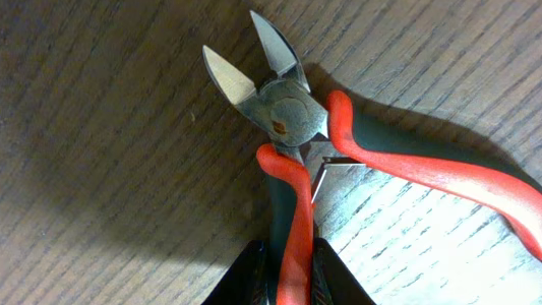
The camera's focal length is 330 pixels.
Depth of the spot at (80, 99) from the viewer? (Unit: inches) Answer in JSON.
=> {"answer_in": 3.1}
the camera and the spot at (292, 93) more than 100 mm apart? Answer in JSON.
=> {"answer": false}
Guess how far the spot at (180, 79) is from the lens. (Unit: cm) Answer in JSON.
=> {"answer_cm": 7.8}
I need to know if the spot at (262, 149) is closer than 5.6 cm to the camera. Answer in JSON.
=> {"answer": false}
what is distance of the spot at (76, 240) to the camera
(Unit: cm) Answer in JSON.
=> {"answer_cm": 9.4}
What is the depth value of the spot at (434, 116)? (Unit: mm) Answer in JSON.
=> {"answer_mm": 83}
